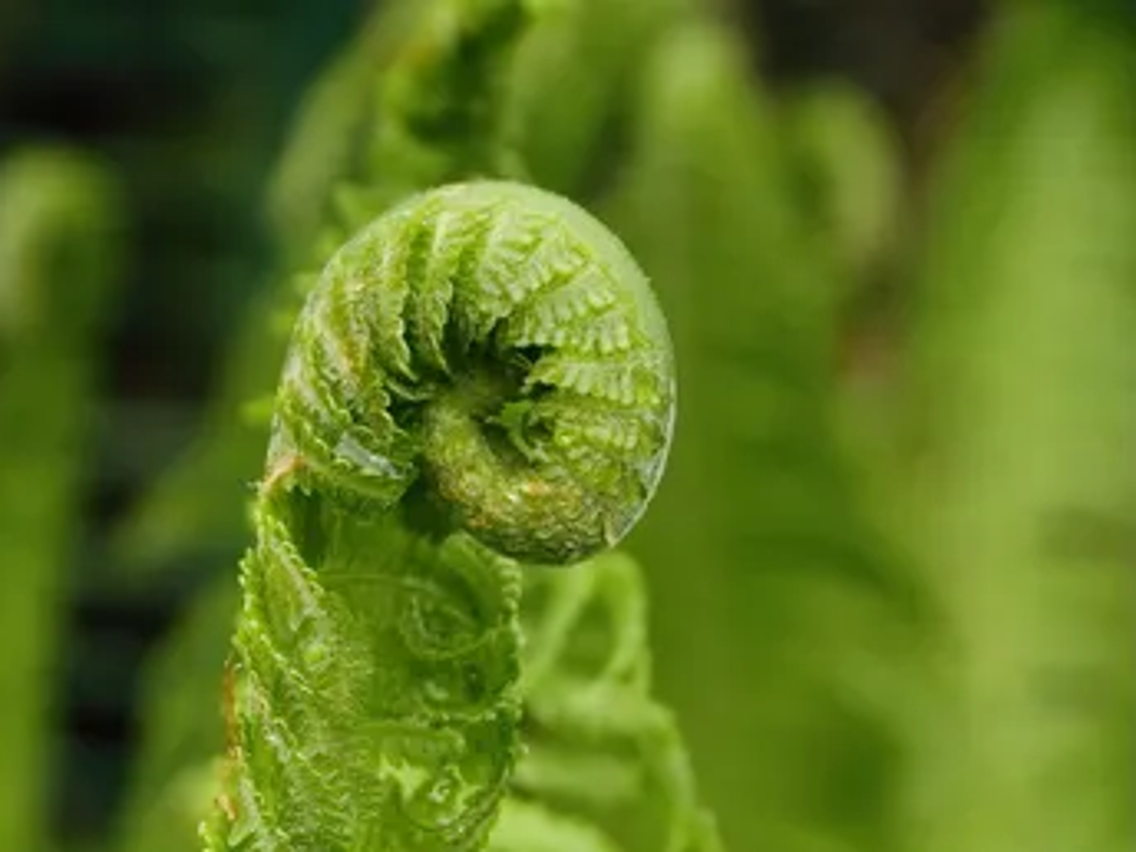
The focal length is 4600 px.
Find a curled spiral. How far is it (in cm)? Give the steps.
Pixel: (483, 374)
Endpoints: (295, 338), (672, 411)
Apparent span = √((672 - 295)² + (411 - 338)²) = 384 px
Physical span ≈ 3.3 cm
Depth = focal length · physical span / apparent span = 4600 · 3.3 / 384 = 39.5 cm
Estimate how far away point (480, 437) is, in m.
0.400
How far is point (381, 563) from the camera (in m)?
0.433
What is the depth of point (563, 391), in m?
0.390
